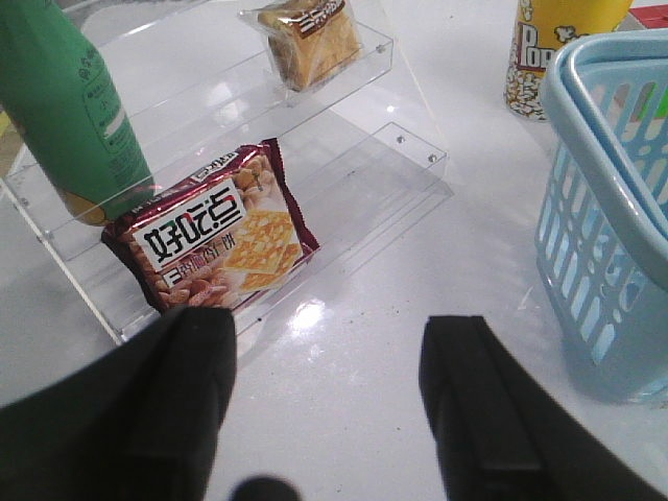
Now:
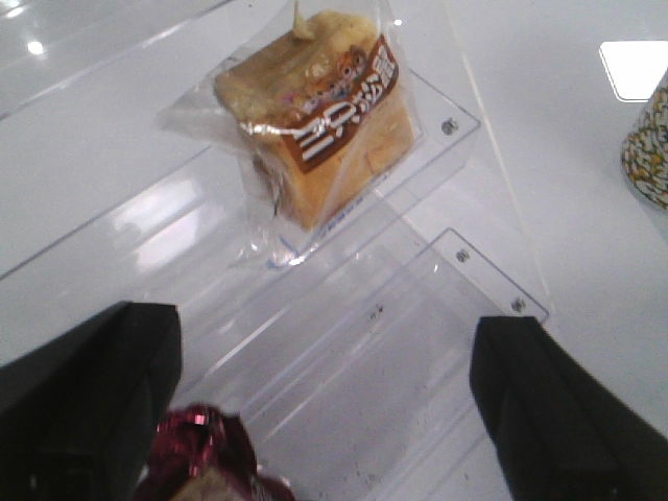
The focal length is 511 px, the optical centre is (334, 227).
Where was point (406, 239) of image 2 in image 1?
[369, 141]
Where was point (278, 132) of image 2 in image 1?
[290, 20]
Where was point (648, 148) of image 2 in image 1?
[511, 79]
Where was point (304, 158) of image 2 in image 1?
[301, 31]
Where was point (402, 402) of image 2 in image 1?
[366, 213]
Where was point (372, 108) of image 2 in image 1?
[332, 13]
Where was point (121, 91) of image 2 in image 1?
[187, 79]
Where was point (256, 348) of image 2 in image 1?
hidden
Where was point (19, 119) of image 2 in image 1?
[123, 96]
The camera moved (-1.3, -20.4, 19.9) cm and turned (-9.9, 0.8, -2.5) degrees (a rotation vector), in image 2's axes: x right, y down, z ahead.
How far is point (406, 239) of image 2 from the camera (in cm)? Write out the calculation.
Match in image 1: (369, 141)
Lens distortion: small
Corrected for the turn = (369, 141) rotated by (9.9, -0.8, 2.5) degrees = (369, 48)
Disparity in y = 48 - 239 = -191 px
Pixels from centre = 48 - 227 = -179 px
Depth = (focal length * move down - pixels from centre * move ahead) / disparity = (511 * (-20.4) - (-179) * 19.9) / (-191) = (-10424.4 - (-3562.1)) / (-191) = -6862.3 / (-191) = 35.9 cm
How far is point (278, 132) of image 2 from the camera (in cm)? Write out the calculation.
Match in image 1: (290, 20)
Lens distortion: small
Corrected for the turn = (290, 20) rotated by (9.9, -0.8, 2.5) degrees = (290, -94)
Disparity in y = -94 - 132 = -226 px
Pixels from centre = -94 - 227 = -321 px
Depth = (focal length * move down - pixels from centre * move ahead) / disparity = (511 * (-20.4) - (-321) * 19.9) / (-226) = (-10424.4 - (-6387.9)) / (-226) = -4036.5 / (-226) = 17.9 cm
